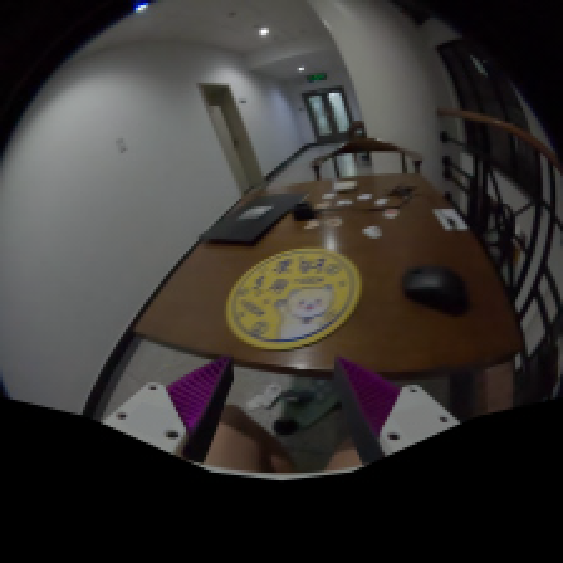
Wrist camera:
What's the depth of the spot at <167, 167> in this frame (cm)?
174 cm
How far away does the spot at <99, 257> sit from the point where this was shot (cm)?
123 cm
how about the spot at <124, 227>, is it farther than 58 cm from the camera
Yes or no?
yes
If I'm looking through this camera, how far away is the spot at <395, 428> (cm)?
7 cm
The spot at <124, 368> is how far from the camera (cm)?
130 cm
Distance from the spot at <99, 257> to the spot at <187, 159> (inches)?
56 in
